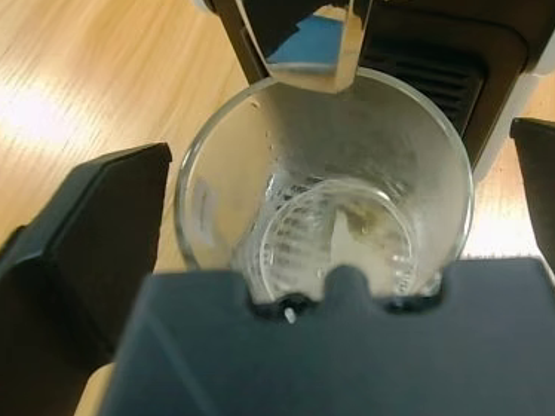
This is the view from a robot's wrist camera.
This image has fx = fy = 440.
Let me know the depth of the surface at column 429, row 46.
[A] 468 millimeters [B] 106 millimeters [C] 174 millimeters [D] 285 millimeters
[B]
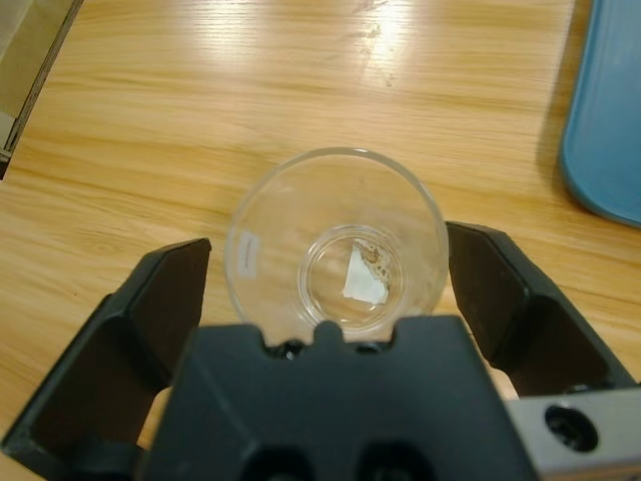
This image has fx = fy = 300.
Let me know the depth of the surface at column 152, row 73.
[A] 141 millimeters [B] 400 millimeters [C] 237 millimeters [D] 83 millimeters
[C]
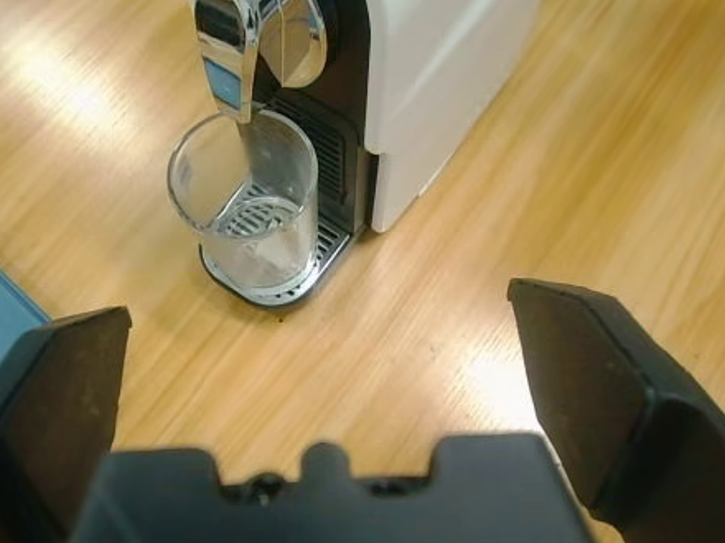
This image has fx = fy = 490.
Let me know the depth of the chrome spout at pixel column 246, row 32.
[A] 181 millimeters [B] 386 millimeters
[A]
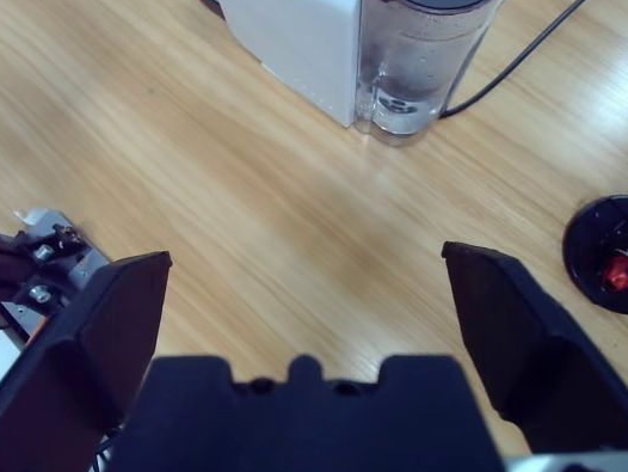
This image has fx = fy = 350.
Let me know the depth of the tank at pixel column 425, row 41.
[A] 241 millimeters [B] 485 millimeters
[A]
